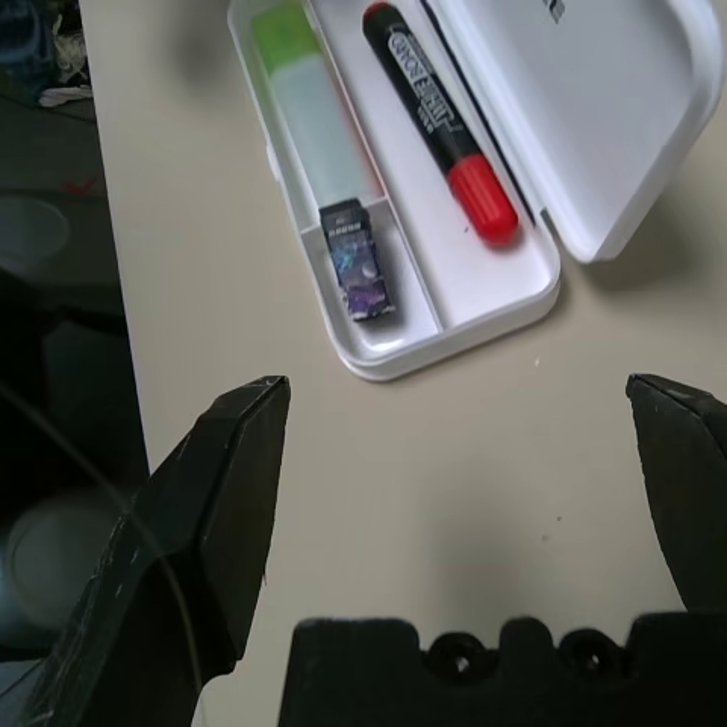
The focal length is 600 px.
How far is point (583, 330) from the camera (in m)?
0.21
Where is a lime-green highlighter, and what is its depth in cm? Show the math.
Location: (321, 129)
Opposite edges: (286, 119), (340, 97)
Size in the image = √((340 − 286)² + (119 − 97)²) = 58 px
Physical size ≈ 2.5 cm
Depth = focal length × physical size / size in the image = 600 × 2.5 / 58 = 25.9 cm
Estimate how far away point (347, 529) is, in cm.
20.1
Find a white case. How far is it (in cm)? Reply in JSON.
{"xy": [597, 91], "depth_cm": 17.8}
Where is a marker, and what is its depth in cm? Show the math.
Location: (473, 182)
Opposite edges: (422, 134), (459, 113)
Size in the image = √((459 − 422)² + (134 − 113)²) = 43 px
Physical size ≈ 1.6 cm
Depth = focal length × physical size / size in the image = 600 × 1.6 / 43 = 22.3 cm
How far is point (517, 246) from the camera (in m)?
0.22
